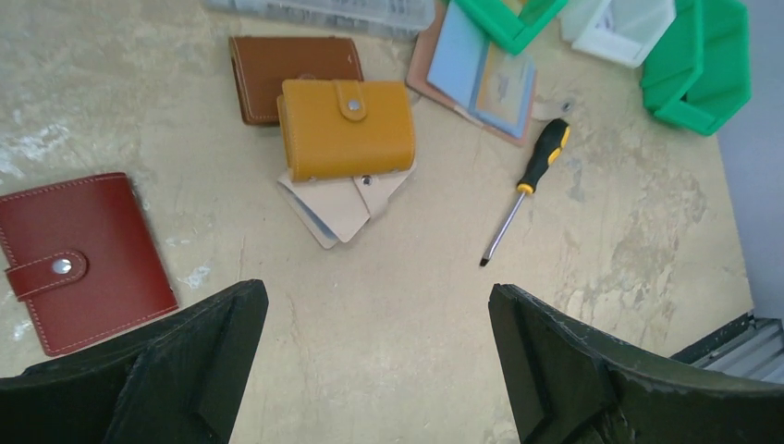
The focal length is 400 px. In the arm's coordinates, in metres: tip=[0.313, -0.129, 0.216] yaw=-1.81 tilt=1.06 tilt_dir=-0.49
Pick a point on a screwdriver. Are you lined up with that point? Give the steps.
Screwdriver: pixel (554, 136)
Spot straight below the gripper: (287, 289)
Offset right in the image ~ 0.279 m
Offset up in the image ~ 0.171 m
Image right, in the arm's axes = (cos(yaw), sin(yaw)) = (cos(-1.81), sin(-1.81)) = (-0.237, -0.972)
Image up, in the arm's axes = (-sin(yaw), cos(yaw)) = (0.972, -0.237)
Move = offset right * image right + offset up * image up = 0.279 * (-0.237, -0.972) + 0.171 * (0.972, -0.237) = (0.100, -0.312) m
New position = tip + move = (0.313, -0.129) + (0.100, -0.312) = (0.413, -0.441) m
Length of the move = sqrt(0.100**2 + (-0.312)**2) = 0.328 m
Lined up (within 0.02 m)? 0.328 >= 0.02, so no
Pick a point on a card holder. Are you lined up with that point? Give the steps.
Card holder: pixel (347, 125)
Spot straight below the gripper: (287, 289)
Offset right in the image ~ 0.031 m
Offset up in the image ~ 0.128 m
Image right, in the arm's axes = (cos(yaw), sin(yaw)) = (cos(-1.81), sin(-1.81)) = (-0.237, -0.972)
Image up, in the arm's axes = (-sin(yaw), cos(yaw)) = (0.972, -0.237)
Move = offset right * image right + offset up * image up = 0.031 * (-0.237, -0.972) + 0.128 * (0.972, -0.237) = (0.117, -0.060) m
New position = tip + move = (0.313, -0.129) + (0.117, -0.060) = (0.430, -0.189) m
Length of the move = sqrt(0.117**2 + (-0.060)**2) = 0.131 m
Lined up (within 0.02 m)? 0.131 >= 0.02, so no
